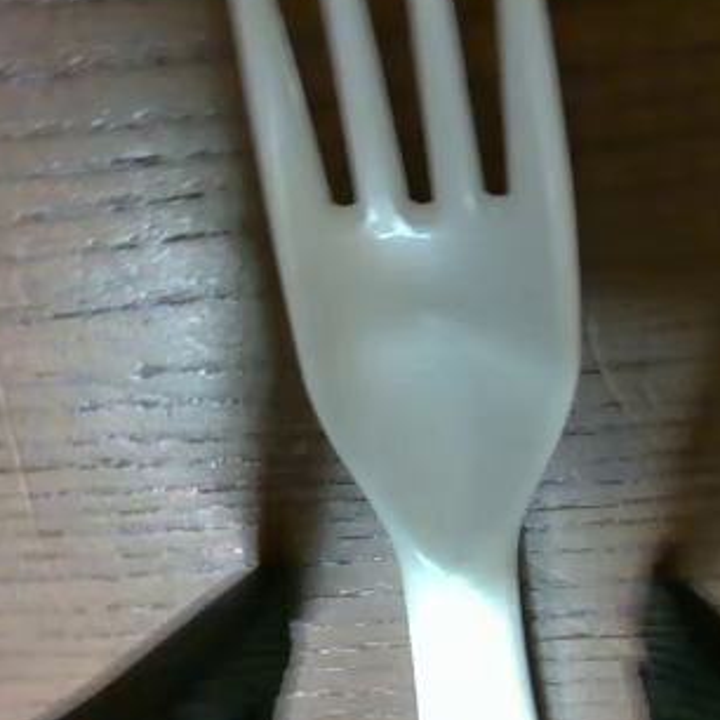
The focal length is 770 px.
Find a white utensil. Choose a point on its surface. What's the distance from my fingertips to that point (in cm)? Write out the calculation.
Where the fingertips would meet: pixel (459, 628), depth ≈ 9.5 cm
White utensil: pixel (429, 302), depth ≈ 6.9 cm
Ahead = object depth − fingertip depth = 6.9 − 9.5 = -2.6 cm
Right of the fingertips ≈ -0.3 cm
Down from the fingertips ≈ -3.9 cm
Total distance = √(ahead² + right² + down²) = √((-2.6)² + (-0.3)² + (-3.9)²) = 4.7 cm
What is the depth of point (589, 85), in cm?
6.3
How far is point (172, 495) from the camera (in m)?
0.089
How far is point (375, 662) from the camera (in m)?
0.105
